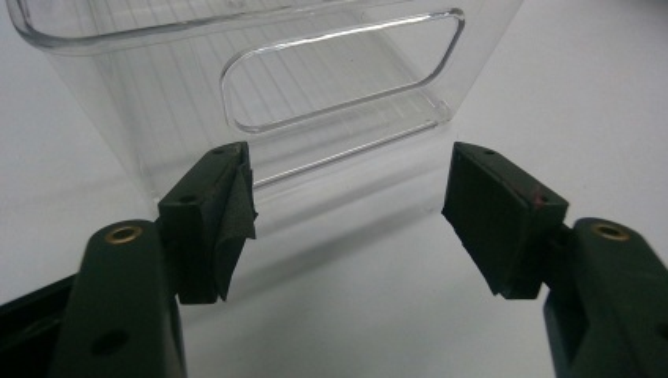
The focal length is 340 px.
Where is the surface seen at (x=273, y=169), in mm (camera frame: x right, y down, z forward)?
(-26, -9, 150)

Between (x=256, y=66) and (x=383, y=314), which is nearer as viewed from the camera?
(x=383, y=314)

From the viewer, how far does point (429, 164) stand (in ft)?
0.544

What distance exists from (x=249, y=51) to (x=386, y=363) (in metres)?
0.107

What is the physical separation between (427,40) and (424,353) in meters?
0.187

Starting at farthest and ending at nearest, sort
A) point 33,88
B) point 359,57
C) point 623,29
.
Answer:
point 623,29 → point 359,57 → point 33,88

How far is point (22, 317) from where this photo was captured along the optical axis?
6.0 centimetres

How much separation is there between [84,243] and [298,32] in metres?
0.108

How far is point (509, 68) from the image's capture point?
8.51 inches

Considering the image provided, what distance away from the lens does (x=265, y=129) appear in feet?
0.526

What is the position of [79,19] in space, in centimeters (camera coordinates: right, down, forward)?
(-13.5, -9.0, 18.0)

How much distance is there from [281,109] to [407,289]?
0.334 ft

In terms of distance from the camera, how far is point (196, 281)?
0.076m

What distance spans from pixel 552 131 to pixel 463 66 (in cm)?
8.1

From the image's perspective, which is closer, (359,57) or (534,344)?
(534,344)

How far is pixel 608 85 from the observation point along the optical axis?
222mm

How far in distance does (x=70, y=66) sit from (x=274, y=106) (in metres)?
0.103

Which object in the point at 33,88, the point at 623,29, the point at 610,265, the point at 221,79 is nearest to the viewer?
the point at 610,265

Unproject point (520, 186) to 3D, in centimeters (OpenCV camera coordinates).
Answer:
(4.4, -0.1, 8.0)

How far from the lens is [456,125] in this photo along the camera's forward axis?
0.182m

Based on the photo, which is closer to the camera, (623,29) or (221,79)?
(221,79)

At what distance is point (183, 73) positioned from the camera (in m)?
0.083

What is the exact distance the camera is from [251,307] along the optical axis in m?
0.120
